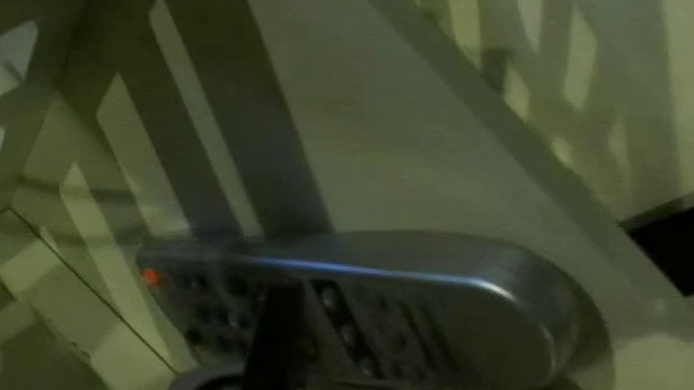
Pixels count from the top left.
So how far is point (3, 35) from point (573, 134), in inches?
15.8 in

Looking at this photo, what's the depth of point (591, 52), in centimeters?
50.8 cm

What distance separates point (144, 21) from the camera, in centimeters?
23.2 cm

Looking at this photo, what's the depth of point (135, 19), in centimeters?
23.4 cm

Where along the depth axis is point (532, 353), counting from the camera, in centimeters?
18.2 cm

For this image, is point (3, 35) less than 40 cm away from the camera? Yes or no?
yes

